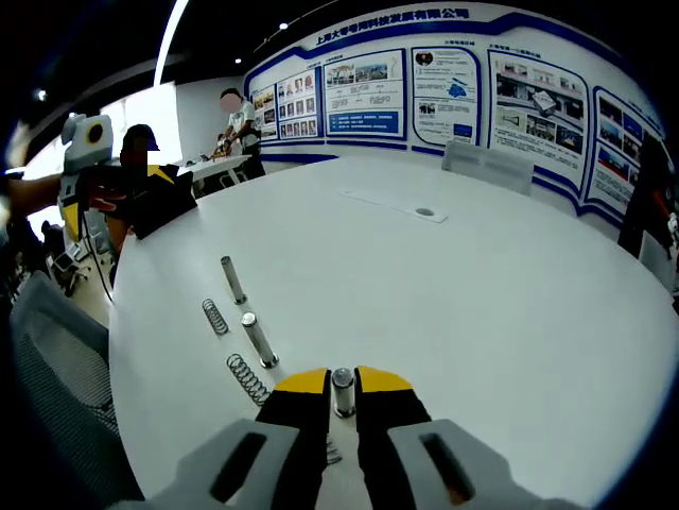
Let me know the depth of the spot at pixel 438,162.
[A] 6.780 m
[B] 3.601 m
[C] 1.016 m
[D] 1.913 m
[D] 1.913 m
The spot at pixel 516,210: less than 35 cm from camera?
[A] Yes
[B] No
[B] No
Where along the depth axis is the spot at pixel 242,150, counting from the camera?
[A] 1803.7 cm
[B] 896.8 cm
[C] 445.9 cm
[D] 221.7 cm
[D] 221.7 cm
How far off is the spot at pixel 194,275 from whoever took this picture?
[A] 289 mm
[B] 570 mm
[A] 289 mm
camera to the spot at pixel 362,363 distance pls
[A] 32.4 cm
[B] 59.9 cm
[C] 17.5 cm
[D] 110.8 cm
[C] 17.5 cm
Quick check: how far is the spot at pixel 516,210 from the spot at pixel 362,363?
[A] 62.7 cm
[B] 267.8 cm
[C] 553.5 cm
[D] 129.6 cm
[A] 62.7 cm
